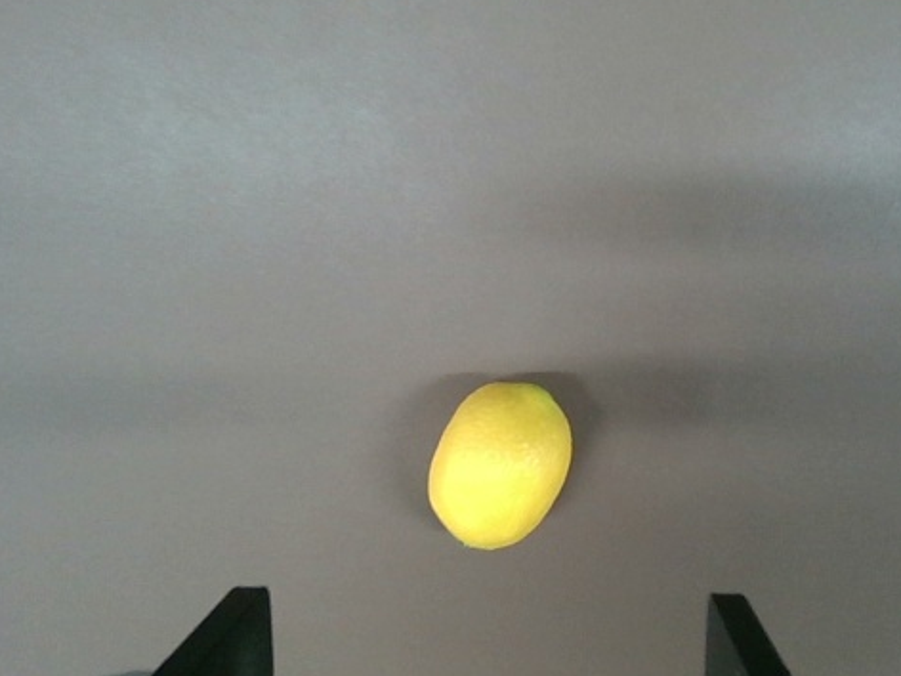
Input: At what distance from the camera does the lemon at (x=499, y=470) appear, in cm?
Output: 33 centimeters
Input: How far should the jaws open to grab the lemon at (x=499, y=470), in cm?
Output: 6 centimeters
